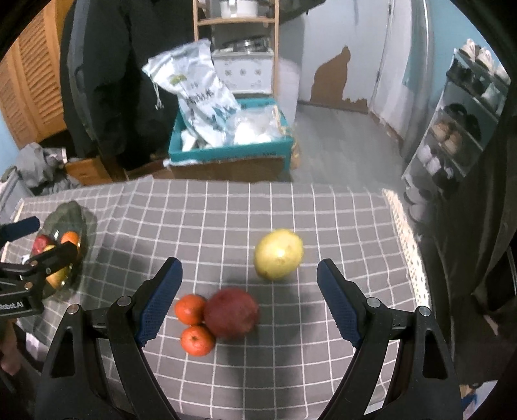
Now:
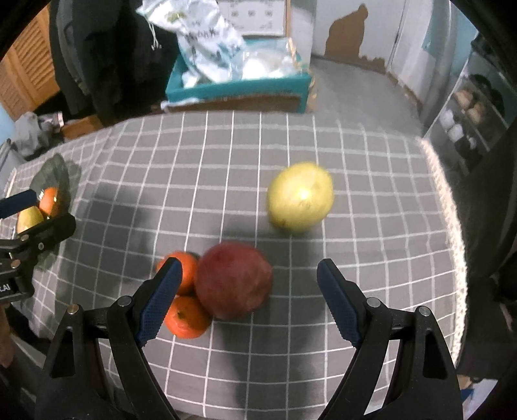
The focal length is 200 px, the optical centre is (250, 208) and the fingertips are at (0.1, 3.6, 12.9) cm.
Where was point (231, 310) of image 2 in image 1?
[230, 333]
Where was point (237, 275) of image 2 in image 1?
[234, 308]
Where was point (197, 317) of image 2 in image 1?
[205, 340]
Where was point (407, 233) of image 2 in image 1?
[368, 273]
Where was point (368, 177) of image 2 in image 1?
[336, 232]
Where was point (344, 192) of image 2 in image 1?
[316, 246]
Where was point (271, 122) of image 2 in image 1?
[257, 192]
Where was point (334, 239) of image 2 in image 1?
[306, 283]
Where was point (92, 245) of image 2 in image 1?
[114, 286]
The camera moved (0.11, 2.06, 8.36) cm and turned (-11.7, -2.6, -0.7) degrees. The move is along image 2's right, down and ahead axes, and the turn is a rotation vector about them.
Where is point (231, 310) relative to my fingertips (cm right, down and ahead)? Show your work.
Match in image 1: (230, 333)
Lens distortion: too large to triangulate
Estimated depth ≈ 14.3 cm
Right of the camera ≈ -1.5 cm
Down from the camera ≈ 8.0 cm
Offset = (right, down, depth) − fingertips = (-1.5, 8.0, 14.3) − (0.1, 3.6, 12.9) = (-1.6, 4.4, 1.4) cm
Between the fingers? no
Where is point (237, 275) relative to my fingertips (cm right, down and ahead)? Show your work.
Match in image 1: (234, 308)
Lens distortion: too large to triangulate
Estimated depth ≈ 14.7 cm
Right of the camera ≈ -1.0 cm
Down from the camera ≈ 5.1 cm
Offset = (right, down, depth) − fingertips = (-1.0, 5.1, 14.7) − (0.1, 3.6, 12.9) = (-1.1, 1.5, 1.8) cm
Between the fingers? no
